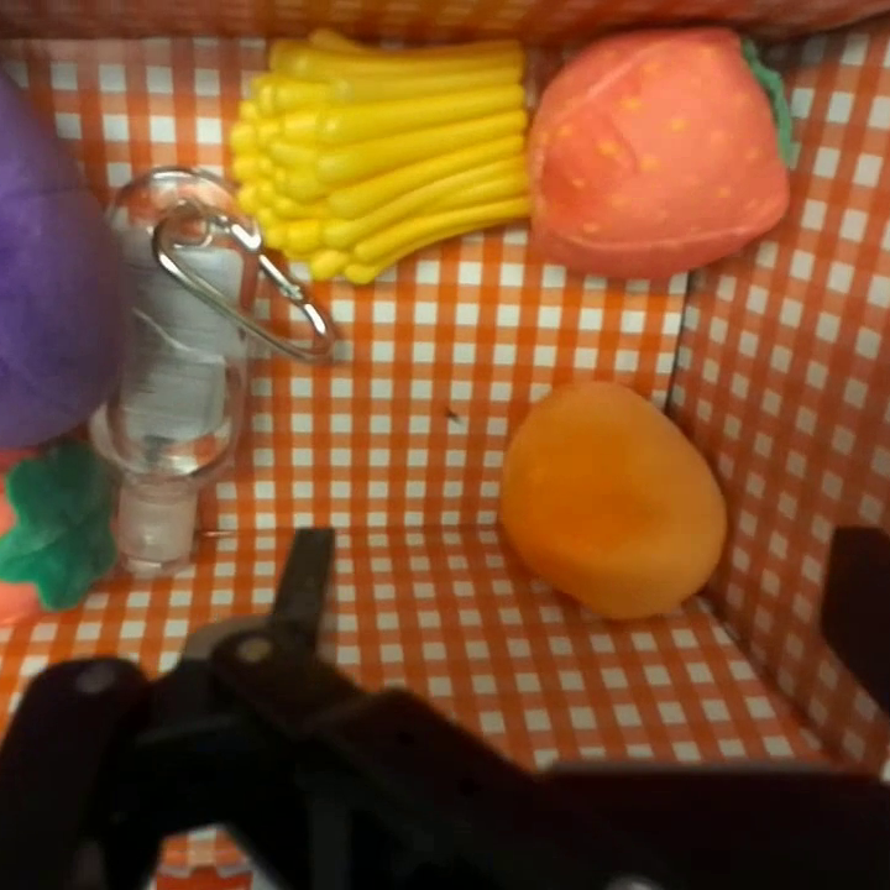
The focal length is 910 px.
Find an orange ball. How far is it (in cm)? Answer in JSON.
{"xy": [611, 502], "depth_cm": 21.6}
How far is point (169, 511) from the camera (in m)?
0.231
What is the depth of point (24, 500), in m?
0.197
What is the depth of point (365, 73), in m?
0.187
